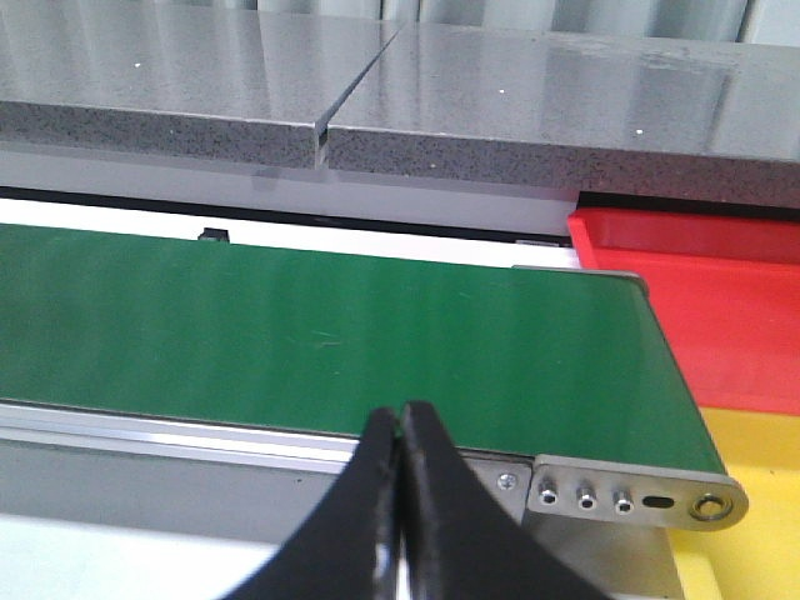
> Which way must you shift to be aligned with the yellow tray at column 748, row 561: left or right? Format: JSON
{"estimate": "right"}
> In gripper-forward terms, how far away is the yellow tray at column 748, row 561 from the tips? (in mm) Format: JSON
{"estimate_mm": 122}
